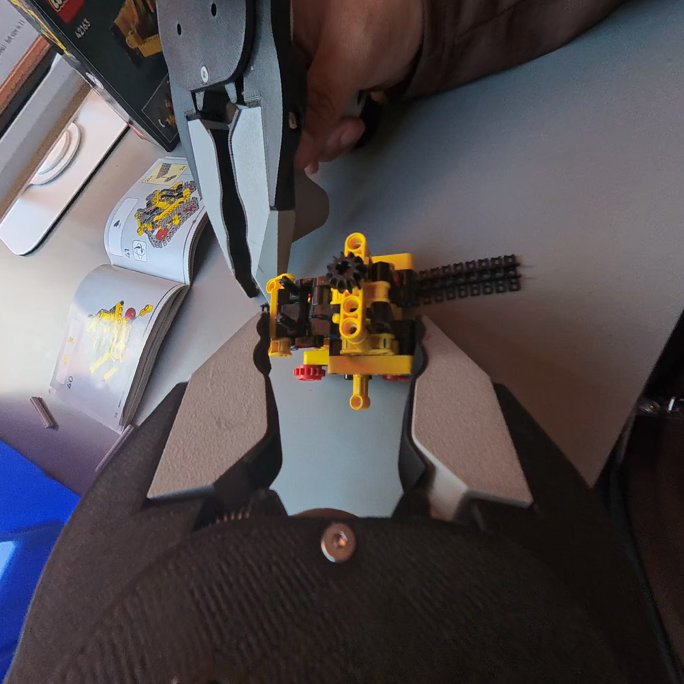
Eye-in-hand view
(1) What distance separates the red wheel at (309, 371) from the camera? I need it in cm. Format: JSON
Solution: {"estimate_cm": 14.6}
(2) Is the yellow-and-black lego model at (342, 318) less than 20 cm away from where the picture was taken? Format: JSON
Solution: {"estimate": true}
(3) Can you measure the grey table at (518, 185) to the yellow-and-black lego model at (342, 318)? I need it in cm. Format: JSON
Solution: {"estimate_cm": 14.9}
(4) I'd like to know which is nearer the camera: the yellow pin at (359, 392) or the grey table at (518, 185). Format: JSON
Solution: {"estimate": "yellow pin"}
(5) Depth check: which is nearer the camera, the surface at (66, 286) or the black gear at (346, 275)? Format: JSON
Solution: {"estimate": "black gear at (346, 275)"}
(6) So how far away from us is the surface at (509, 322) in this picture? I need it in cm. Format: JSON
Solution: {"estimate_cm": 15.2}
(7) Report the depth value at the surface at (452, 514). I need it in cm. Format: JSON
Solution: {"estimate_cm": 6.6}
